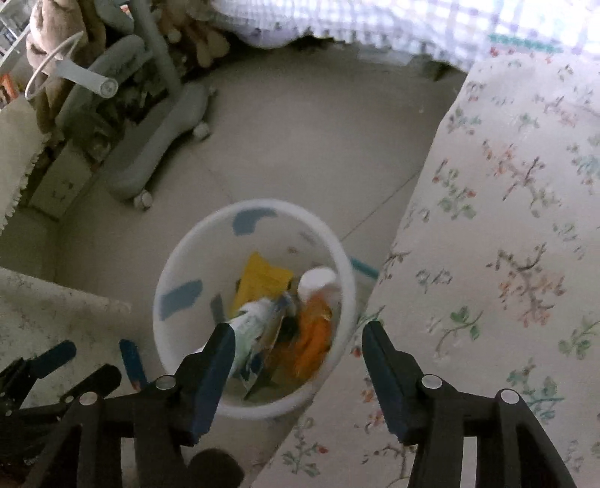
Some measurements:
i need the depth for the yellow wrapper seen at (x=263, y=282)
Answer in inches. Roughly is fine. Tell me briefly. 11 inches.
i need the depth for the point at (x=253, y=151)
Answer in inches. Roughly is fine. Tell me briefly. 30 inches.
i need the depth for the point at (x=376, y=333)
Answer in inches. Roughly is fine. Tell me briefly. 4 inches.
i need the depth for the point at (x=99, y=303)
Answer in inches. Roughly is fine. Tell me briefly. 16 inches.
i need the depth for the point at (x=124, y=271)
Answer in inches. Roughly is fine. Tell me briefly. 28 inches.
